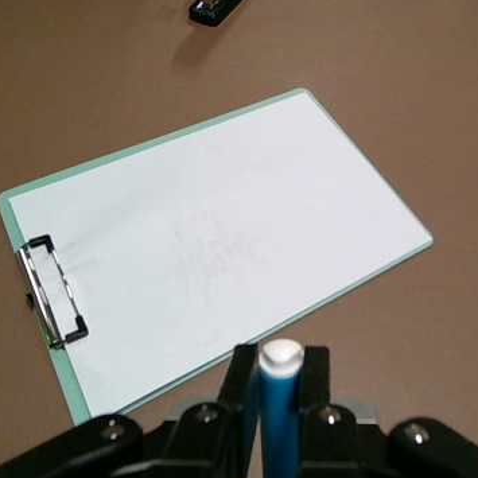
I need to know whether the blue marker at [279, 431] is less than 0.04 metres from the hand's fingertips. yes
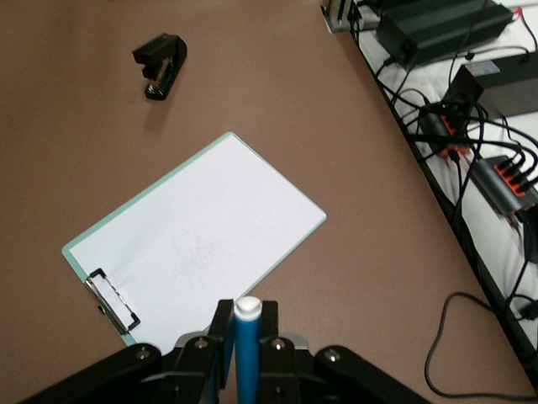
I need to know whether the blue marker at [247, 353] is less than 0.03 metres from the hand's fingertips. yes
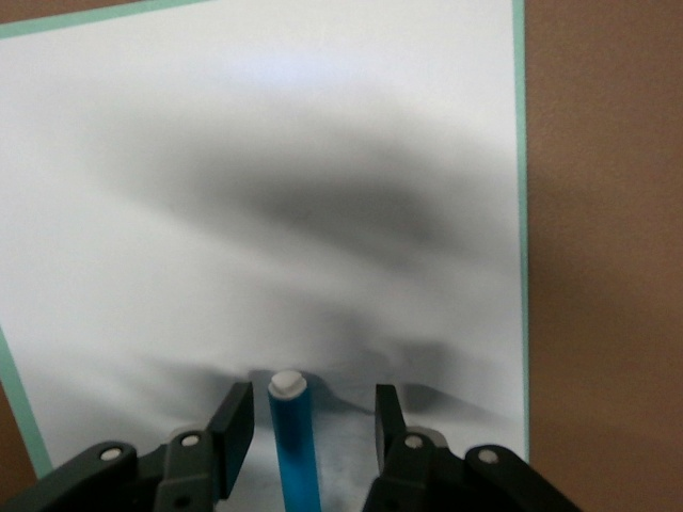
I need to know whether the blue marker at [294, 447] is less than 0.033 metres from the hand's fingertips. yes
